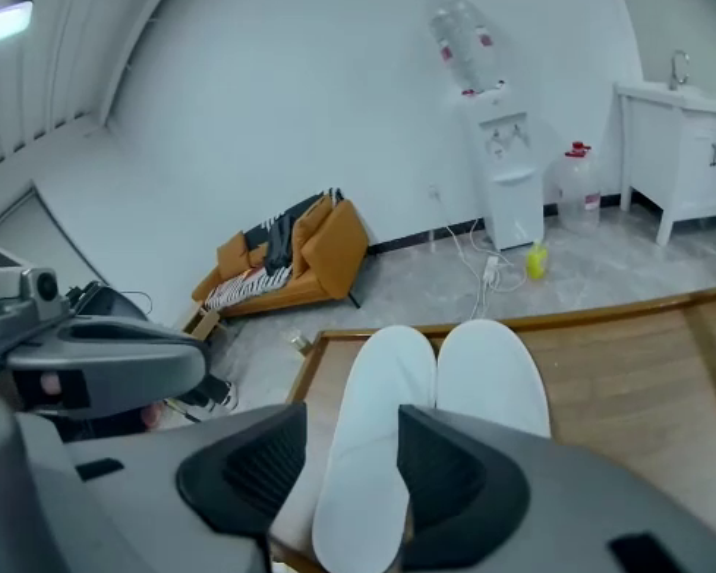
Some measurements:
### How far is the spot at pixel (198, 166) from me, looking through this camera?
5.3 ft

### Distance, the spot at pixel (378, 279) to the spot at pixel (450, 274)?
1.7 ft

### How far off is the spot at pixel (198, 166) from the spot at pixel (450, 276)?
7.5 ft

